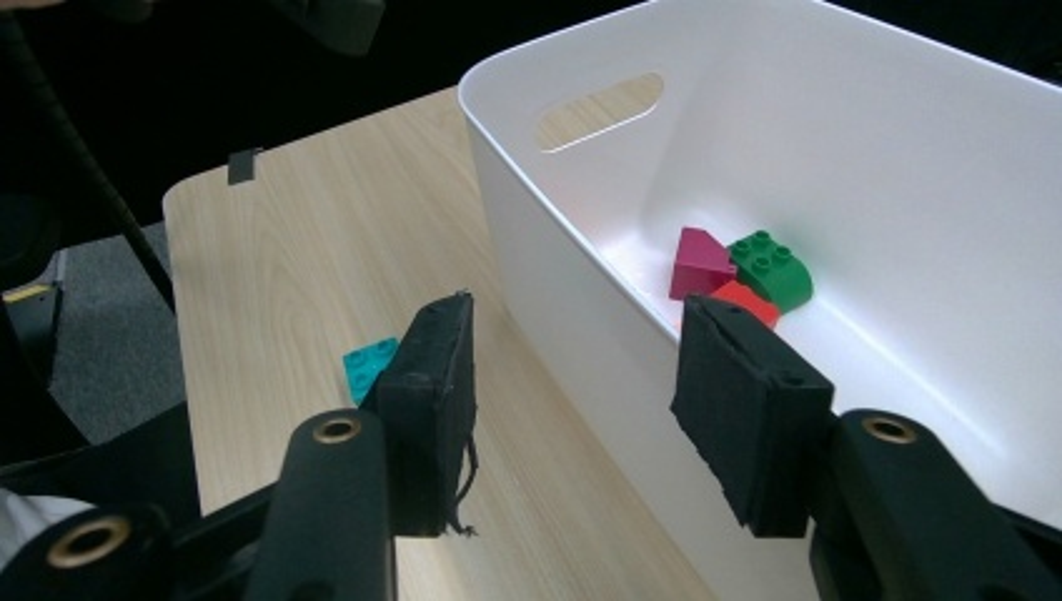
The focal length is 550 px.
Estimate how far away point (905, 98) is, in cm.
23.8
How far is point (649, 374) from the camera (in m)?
0.17
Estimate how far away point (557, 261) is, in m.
0.19
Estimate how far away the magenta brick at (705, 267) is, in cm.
29.7
